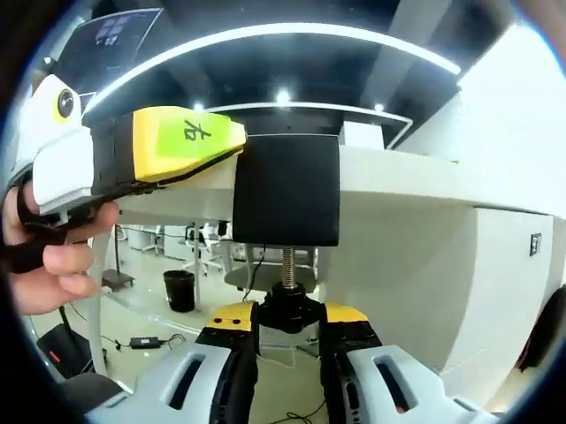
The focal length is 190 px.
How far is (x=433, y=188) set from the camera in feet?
0.25

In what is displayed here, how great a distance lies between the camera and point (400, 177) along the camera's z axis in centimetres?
8.0

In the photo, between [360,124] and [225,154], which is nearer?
[225,154]

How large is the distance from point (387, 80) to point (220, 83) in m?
2.69

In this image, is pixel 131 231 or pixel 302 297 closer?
pixel 302 297

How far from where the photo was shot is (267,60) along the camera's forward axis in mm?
1989

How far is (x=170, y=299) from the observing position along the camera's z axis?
3.517 feet

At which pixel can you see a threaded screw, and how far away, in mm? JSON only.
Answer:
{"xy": [289, 264], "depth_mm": 99}

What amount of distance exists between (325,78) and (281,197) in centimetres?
311.0

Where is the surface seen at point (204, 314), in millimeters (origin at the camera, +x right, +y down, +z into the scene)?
(-631, 740, 1107)

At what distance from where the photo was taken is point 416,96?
218.3cm

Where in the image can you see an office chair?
[208,247]

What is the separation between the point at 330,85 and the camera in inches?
96.58

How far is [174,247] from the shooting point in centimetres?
210.5

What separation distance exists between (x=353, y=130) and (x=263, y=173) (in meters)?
3.52

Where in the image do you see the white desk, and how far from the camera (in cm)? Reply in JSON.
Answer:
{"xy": [406, 182], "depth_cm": 7.9}

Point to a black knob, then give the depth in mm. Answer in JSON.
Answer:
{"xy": [287, 312], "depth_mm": 94}

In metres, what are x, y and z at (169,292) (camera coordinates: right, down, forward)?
(-0.901, 0.587, 1.070)

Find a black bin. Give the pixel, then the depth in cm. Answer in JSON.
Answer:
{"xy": [179, 290], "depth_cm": 107.6}

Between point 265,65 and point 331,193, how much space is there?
9.801ft

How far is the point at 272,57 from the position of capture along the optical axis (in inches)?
76.43

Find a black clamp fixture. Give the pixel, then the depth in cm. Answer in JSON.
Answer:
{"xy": [286, 190], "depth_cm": 7.8}

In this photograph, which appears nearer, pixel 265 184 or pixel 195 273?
pixel 265 184
